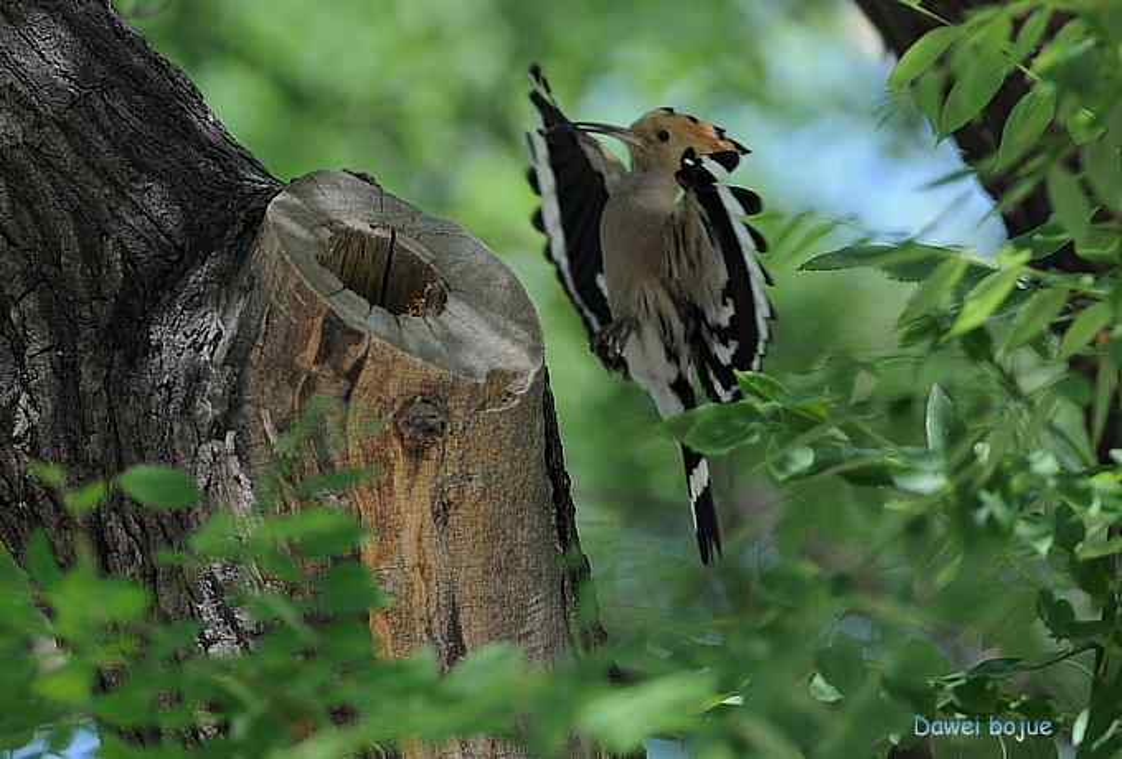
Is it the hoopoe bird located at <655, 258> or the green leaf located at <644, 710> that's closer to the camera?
The green leaf.
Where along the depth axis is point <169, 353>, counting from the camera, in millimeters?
Roughly 1061 mm.
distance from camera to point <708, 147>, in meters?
Roughly 1.367 m.
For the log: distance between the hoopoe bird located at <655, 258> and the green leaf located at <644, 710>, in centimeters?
Roughly 64.2 cm.
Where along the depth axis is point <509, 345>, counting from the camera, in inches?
Roughly 41.2 in.
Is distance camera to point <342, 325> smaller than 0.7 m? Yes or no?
No.
